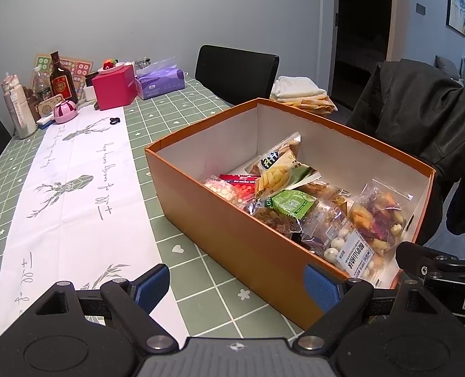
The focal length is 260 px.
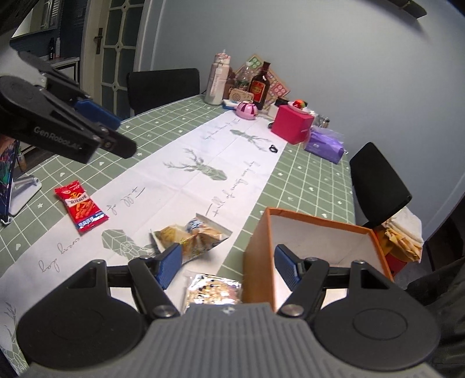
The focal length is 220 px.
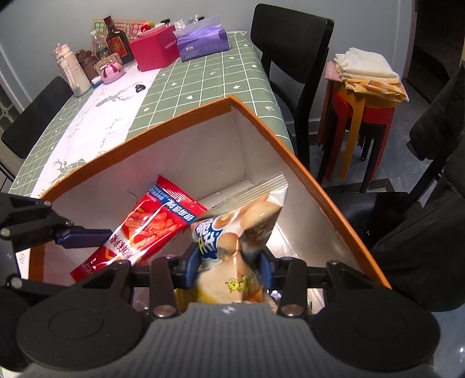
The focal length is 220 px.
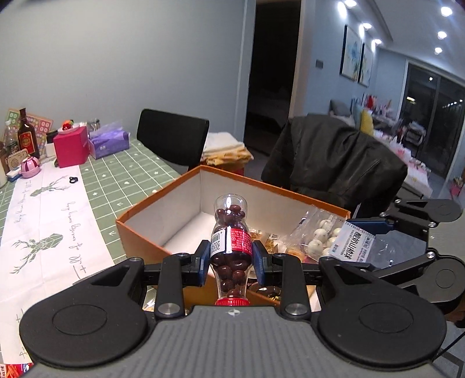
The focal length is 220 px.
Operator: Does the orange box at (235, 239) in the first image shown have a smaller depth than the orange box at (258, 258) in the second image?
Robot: yes
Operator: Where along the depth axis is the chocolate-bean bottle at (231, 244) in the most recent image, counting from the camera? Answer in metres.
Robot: 0.137 m
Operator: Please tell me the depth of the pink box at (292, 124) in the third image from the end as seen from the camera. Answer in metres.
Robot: 0.770 m
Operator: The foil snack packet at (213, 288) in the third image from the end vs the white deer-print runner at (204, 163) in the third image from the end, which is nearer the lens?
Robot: the foil snack packet
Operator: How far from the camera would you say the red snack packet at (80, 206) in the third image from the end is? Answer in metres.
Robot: 0.344 m
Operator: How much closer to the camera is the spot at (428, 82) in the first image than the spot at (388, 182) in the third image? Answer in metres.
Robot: 0.521 m
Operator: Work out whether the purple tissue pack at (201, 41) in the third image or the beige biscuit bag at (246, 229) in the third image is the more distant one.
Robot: the purple tissue pack
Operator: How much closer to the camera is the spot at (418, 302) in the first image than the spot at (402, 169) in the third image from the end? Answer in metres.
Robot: 0.833 m
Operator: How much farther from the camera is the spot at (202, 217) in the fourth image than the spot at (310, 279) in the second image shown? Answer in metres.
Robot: 0.390 m
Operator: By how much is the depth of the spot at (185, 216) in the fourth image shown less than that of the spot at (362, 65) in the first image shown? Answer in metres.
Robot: 1.964 m
